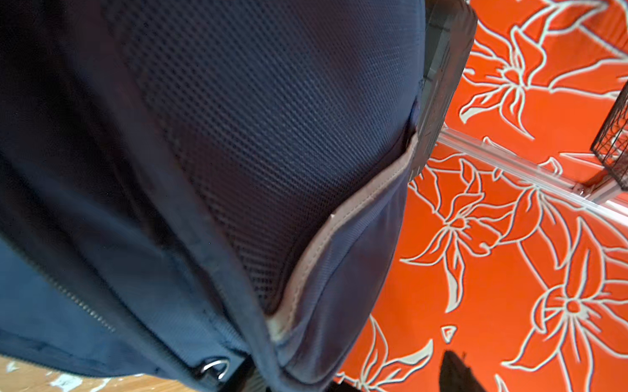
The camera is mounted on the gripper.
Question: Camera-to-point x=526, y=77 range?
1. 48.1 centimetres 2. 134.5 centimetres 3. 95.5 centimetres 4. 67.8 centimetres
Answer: 1

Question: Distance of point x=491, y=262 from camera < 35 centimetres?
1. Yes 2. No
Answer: 2

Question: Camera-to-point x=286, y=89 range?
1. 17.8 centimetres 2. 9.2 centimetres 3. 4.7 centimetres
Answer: 2

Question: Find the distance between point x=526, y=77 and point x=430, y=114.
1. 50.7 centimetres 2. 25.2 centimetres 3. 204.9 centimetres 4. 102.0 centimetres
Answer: 2

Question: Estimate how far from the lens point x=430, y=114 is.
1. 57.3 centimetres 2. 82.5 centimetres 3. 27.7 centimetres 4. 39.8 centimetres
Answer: 4

